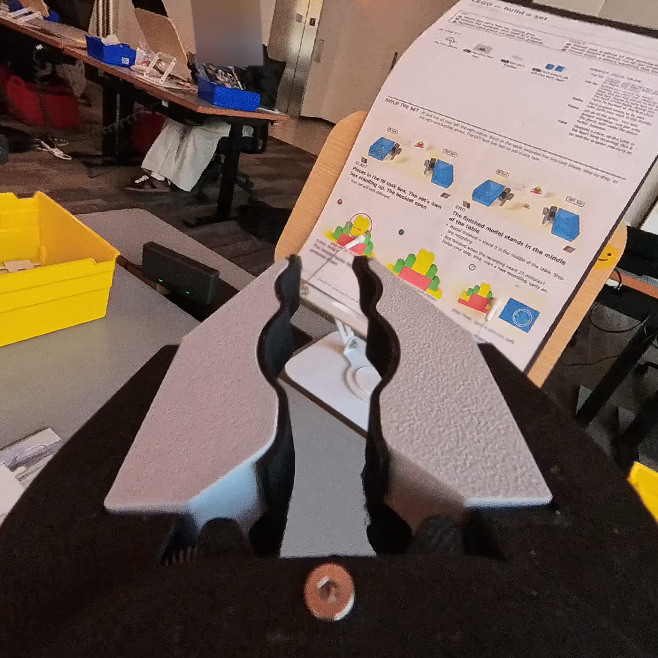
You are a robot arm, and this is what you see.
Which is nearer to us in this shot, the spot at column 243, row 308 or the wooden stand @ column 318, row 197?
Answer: The spot at column 243, row 308.
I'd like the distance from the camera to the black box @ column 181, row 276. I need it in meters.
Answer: Approximately 0.656 m.
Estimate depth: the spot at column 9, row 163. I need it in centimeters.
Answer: Around 262.1 cm.
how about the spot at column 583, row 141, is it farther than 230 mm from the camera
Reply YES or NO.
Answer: YES
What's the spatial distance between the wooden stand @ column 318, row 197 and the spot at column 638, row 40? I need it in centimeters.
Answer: Roughly 38.0 cm.
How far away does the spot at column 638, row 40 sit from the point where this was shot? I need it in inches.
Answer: I'd say 16.5 in.
